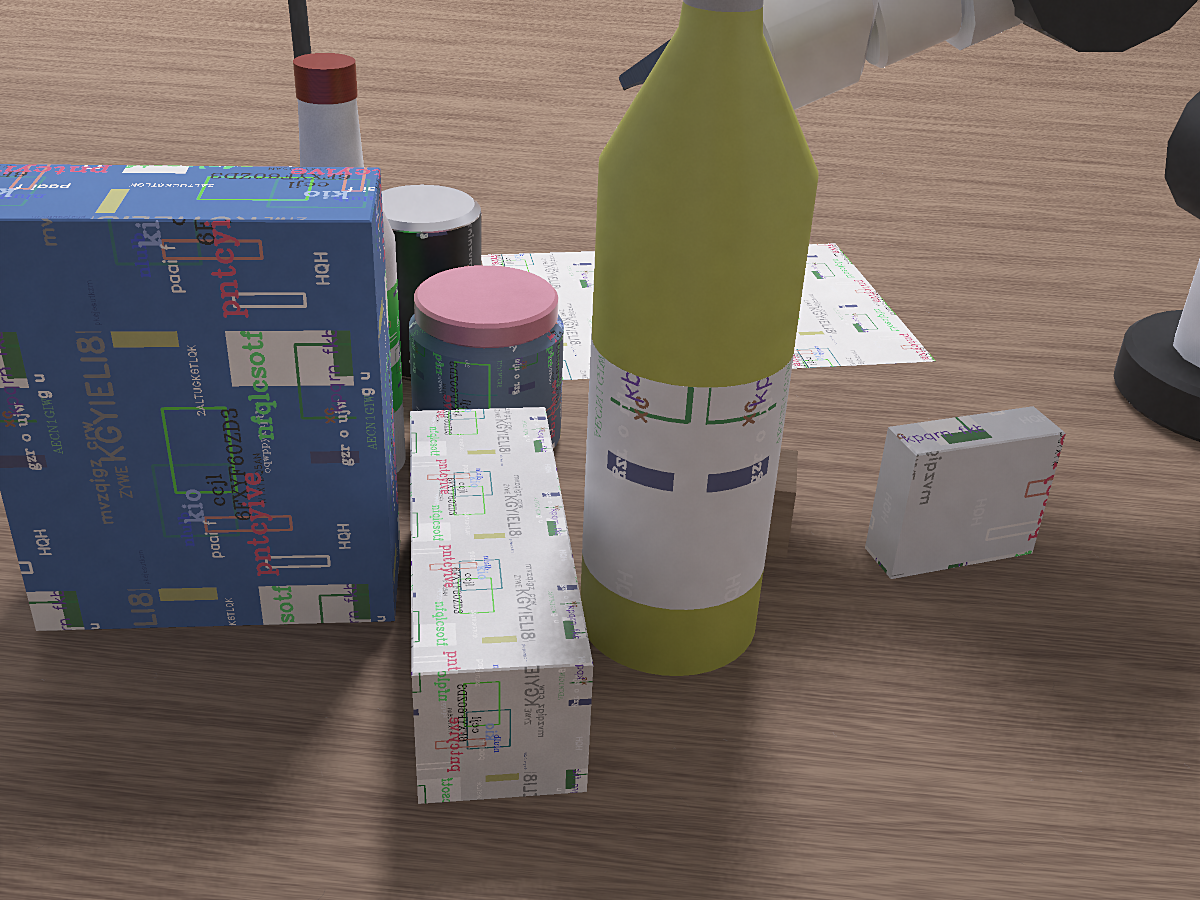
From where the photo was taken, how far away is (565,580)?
1.731 feet

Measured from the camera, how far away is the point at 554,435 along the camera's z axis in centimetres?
73.6

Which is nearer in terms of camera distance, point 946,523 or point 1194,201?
point 946,523

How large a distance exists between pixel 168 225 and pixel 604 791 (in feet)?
0.954

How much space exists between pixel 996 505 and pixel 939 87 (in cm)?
95.1

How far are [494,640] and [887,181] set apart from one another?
82.3 centimetres

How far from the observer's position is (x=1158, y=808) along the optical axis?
1.733 ft

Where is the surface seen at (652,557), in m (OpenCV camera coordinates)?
(0.023, 0.048, 0.551)

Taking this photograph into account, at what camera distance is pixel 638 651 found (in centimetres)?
58.2

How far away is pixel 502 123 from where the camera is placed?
128.0 centimetres

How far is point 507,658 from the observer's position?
0.485m

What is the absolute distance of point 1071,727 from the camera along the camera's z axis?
567mm

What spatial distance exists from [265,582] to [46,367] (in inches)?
5.50

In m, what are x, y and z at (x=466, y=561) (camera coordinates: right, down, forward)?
(-0.057, 0.048, 0.536)

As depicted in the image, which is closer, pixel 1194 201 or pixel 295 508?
pixel 295 508

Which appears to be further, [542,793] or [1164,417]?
[1164,417]

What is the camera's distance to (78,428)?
21.14 inches
